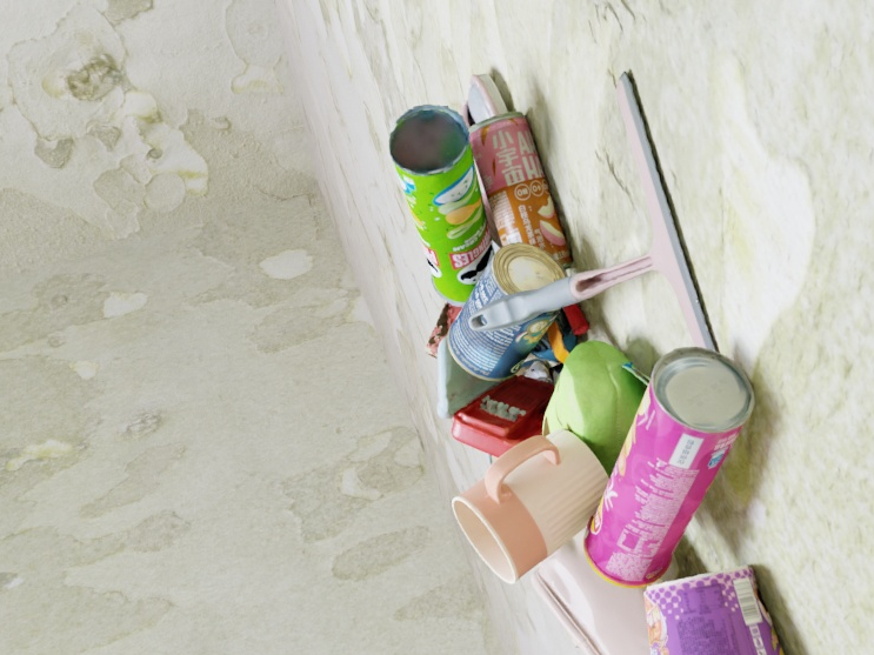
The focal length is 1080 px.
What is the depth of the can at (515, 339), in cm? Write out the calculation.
Edge pixels: (544, 251), (472, 375)
Actual size ≈ 12.8 cm
Apparent size = sqrt((544 - 472)^2 + (375 - 251)^2) = 143 px
Distance from the camera = focal length * actual size / apparent size = 1080 * 12.8 / 143 = 96.7 cm
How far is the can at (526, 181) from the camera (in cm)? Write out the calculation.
Edge pixels: (512, 112), (565, 268)
Actual size ≈ 15.1 cm
Apparent size = sqrt((565 - 512)^2 + (268 - 112)^2) = 165 px
Distance from the camera = focal length * actual size / apparent size = 1080 * 15.1 / 165 = 98.8 cm
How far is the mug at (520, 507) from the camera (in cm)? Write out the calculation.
Edge pixels: (471, 545), (593, 451)
Actual size ≈ 12.2 cm
Apparent size = sqrt((593 - 471)^2 + (545 - 451)^2) = 154 px
Distance from the camera = focal length * actual size / apparent size = 1080 * 12.2 / 154 = 85.6 cm
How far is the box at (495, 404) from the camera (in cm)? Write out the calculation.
Edge pixels: (438, 352), (550, 397)
Actual size ≈ 12.2 cm
Apparent size = sqrt((550 - 438)^2 + (397 - 352)^2) = 121 px
Distance from the camera = focal length * actual size / apparent size = 1080 * 12.2 / 121 = 108.9 cm
